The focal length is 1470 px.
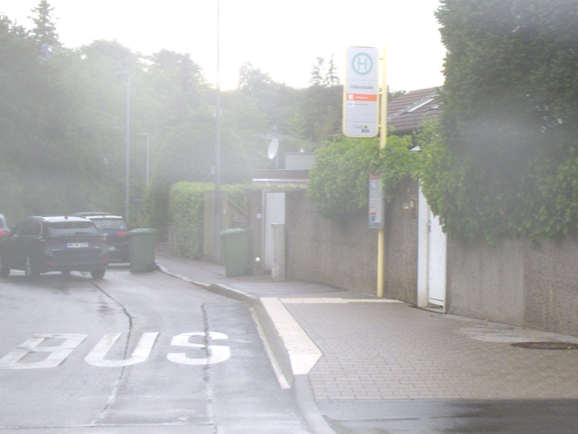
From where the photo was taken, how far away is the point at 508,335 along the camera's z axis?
49.2 ft

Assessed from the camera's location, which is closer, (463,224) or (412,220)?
(463,224)

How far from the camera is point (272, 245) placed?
1309 inches

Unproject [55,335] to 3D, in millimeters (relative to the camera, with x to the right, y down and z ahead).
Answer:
(-2743, 1384, 17446)

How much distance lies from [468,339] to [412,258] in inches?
255

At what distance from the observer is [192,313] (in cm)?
2077

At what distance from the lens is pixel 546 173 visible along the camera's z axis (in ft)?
50.4

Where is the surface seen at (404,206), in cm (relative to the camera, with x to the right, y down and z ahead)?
(169, -15, 2149)

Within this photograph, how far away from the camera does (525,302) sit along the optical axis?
1635 cm

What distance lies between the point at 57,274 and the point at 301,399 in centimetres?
2244

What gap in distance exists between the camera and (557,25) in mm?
13514

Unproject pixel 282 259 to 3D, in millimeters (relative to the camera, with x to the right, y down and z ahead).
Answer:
(-156, 945, 32875)

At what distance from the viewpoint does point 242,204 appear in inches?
1552

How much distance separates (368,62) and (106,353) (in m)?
7.90

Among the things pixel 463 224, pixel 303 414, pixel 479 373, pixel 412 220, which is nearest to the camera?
pixel 303 414

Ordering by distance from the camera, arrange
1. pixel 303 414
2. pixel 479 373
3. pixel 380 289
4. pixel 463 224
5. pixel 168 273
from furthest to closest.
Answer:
pixel 168 273, pixel 380 289, pixel 463 224, pixel 479 373, pixel 303 414

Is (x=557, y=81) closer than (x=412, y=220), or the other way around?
(x=557, y=81)

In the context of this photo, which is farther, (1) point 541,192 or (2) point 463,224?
(2) point 463,224

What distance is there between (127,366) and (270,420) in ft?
11.9

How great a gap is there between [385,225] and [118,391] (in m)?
10.3

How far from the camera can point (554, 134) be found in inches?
621

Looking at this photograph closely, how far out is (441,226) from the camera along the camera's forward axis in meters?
20.0

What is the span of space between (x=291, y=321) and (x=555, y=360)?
15.2ft
